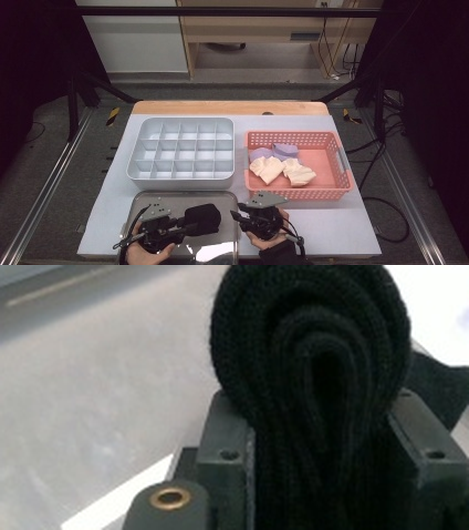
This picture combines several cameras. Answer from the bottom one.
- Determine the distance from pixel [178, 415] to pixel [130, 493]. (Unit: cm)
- ~3.3 centimeters.
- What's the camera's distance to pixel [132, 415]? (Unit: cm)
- ~16.9 centimeters.
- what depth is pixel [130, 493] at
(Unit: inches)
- ~6.1 inches.
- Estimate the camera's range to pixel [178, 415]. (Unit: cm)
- ~17.4 centimeters.
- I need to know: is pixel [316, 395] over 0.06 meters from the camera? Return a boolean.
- True
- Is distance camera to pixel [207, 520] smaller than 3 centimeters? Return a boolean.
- False
